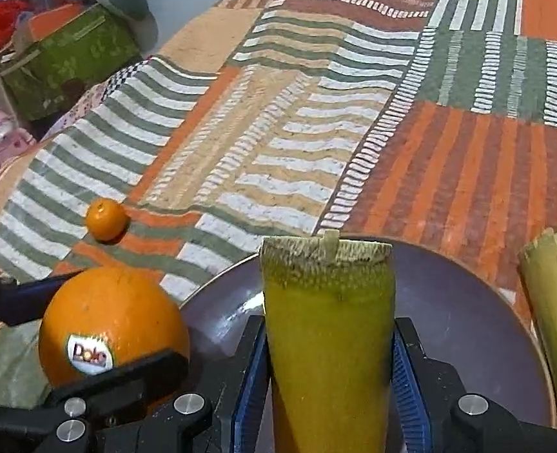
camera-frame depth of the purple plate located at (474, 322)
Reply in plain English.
Looking through the camera, the purple plate located at (474, 322) is about 16 cm away.

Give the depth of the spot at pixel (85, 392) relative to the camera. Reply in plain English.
Looking through the camera, the spot at pixel (85, 392) is about 11 cm away.

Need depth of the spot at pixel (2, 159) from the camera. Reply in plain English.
Looking through the camera, the spot at pixel (2, 159) is about 81 cm away.

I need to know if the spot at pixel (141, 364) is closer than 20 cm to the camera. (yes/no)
Yes

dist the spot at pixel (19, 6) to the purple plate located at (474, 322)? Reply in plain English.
The Euclidean distance from the spot at pixel (19, 6) to the purple plate located at (474, 322) measures 181 cm.

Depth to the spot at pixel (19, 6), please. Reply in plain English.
The camera is separated from the spot at pixel (19, 6) by 118 cm.

